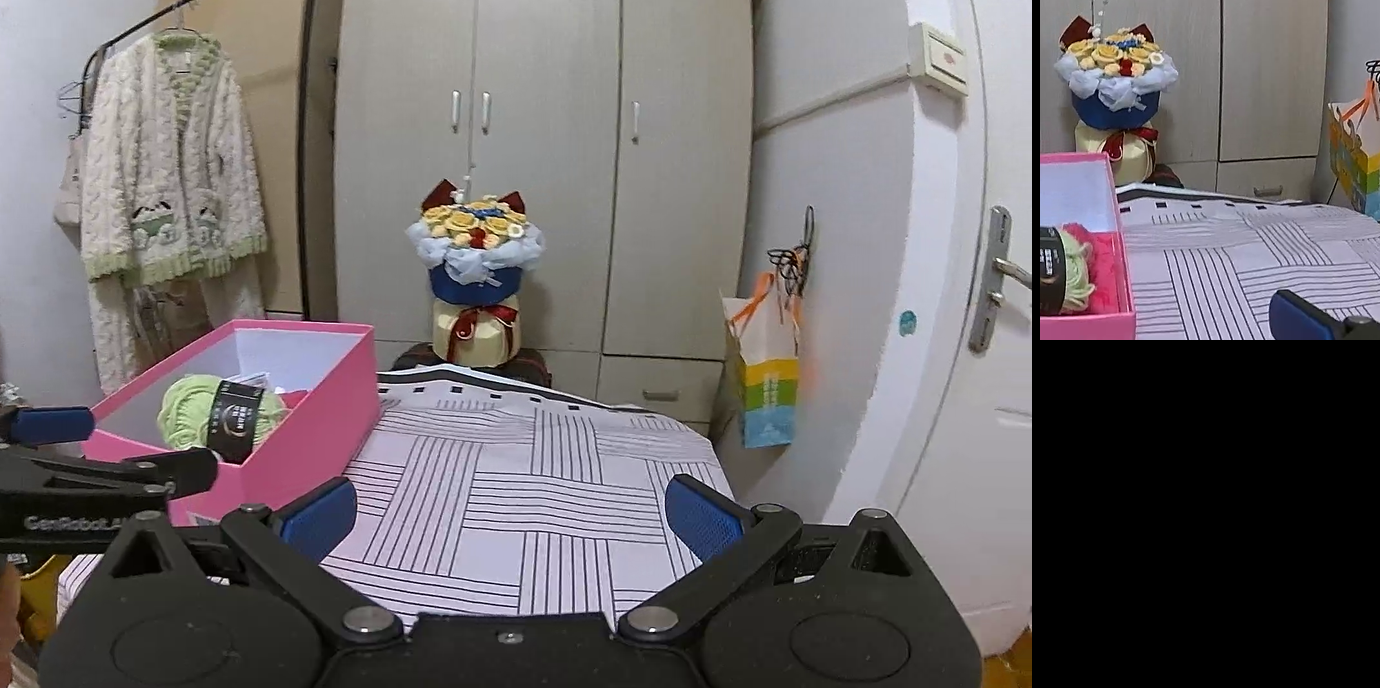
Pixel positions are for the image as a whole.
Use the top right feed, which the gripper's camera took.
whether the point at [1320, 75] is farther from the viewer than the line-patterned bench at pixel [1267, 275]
yes

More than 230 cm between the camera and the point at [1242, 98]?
no

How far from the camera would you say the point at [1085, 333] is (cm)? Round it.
22 cm.

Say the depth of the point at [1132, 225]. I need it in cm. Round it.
Looks like 56 cm.

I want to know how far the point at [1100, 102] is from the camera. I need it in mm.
I'd say 866 mm.

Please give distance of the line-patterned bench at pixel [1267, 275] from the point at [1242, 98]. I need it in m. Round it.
My estimate is 0.84 m.

